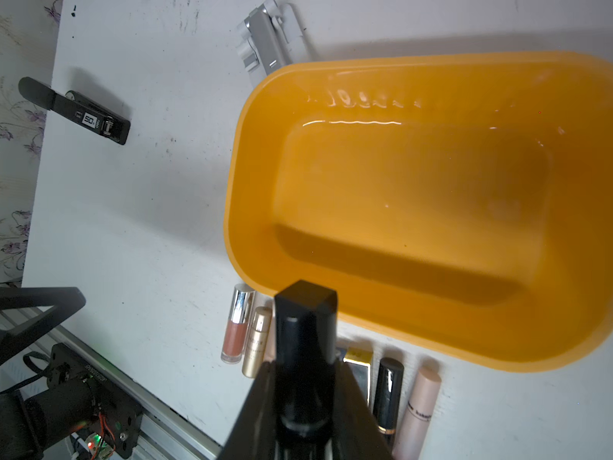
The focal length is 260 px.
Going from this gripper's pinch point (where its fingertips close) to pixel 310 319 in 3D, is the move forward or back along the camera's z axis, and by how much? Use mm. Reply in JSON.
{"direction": "back", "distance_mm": 22}

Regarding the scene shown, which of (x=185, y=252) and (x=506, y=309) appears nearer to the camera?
(x=506, y=309)

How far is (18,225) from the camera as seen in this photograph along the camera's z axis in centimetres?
47.4

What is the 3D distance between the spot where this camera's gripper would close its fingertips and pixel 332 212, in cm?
16.3

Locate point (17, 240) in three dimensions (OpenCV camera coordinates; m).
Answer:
(-0.553, 0.019, 0.476)

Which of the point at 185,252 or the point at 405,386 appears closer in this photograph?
the point at 405,386

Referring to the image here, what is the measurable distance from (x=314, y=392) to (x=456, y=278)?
6.96 inches

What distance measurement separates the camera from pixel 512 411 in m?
0.200

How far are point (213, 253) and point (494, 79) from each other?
28.3 centimetres

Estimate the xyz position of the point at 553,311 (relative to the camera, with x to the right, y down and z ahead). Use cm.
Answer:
(15.0, 4.6, 16.1)

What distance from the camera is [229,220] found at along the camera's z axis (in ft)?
0.680

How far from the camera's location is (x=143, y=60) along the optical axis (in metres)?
0.337

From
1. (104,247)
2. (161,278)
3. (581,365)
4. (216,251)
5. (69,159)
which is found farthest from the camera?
(69,159)

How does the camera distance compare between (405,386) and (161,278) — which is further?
(161,278)

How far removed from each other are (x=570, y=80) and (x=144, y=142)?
1.342 feet

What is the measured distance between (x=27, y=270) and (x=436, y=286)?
0.629 meters

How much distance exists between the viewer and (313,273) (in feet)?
0.799

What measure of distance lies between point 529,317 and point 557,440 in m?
0.096

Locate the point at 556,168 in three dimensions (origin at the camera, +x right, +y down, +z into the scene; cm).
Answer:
(17.1, -3.9, 18.0)

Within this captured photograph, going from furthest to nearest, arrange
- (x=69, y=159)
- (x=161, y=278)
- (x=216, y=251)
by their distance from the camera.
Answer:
(x=69, y=159) > (x=161, y=278) > (x=216, y=251)

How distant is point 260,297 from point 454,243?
0.615 ft

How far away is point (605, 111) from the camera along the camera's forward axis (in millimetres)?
136

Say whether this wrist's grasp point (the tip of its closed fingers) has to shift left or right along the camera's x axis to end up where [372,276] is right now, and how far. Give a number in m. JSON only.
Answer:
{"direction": "right", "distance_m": 0.061}

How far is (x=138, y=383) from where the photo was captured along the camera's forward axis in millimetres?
343

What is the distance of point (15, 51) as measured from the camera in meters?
0.417

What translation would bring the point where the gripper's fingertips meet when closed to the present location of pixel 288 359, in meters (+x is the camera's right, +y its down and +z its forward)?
(-0.003, -0.014, -0.019)

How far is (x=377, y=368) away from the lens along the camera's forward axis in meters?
0.235
